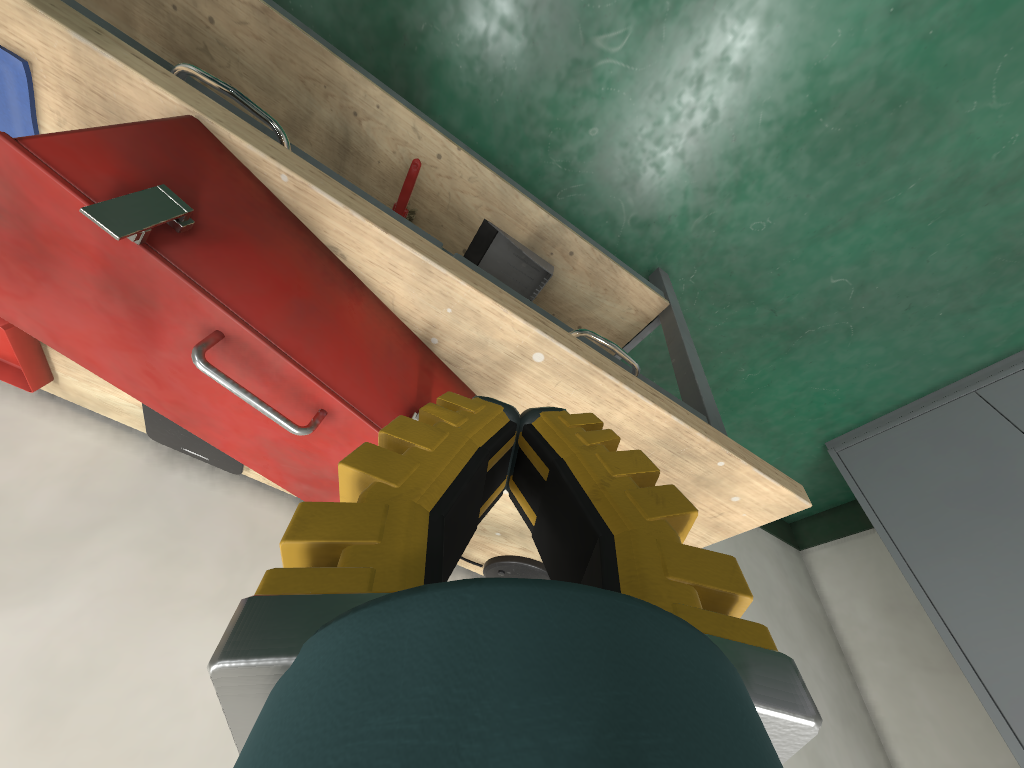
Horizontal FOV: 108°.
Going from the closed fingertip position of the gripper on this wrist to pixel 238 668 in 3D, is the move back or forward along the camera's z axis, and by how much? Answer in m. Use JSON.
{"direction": "back", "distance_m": 0.072}

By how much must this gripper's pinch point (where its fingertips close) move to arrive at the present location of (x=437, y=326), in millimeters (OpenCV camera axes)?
(-88, -92, 325)

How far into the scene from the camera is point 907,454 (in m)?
1.29

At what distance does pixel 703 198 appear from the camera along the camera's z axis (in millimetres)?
1044

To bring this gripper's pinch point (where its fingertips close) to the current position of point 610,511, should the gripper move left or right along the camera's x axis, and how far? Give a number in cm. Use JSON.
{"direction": "right", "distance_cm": 2.1}

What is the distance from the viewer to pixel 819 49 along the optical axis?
82.4 cm

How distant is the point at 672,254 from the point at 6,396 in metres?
1.52

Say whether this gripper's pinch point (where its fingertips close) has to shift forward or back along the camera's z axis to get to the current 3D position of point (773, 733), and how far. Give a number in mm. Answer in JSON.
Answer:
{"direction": "back", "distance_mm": 65}

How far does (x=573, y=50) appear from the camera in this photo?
888 mm

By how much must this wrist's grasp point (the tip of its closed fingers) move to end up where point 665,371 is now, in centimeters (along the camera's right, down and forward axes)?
(59.3, -7.2, 132.4)

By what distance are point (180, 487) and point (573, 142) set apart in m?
1.20

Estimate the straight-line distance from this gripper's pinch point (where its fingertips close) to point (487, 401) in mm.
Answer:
20

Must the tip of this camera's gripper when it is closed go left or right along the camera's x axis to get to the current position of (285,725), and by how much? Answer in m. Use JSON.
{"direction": "left", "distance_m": 0.022}

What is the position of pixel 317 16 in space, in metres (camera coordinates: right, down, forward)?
(-0.480, -0.908, 0.921)

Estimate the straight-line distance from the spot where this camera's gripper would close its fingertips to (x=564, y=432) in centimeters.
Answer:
2.2

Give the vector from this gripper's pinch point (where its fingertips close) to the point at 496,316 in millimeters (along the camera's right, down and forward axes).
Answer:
(-18, -100, 303)

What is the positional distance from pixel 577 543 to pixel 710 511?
2.005 ft

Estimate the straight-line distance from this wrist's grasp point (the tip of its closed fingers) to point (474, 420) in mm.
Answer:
23

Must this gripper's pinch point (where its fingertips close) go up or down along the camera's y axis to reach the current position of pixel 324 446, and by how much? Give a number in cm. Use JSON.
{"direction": "down", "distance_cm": 4.0}

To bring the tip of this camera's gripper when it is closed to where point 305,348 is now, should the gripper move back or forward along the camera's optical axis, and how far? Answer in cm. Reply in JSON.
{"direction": "forward", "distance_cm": 21.1}
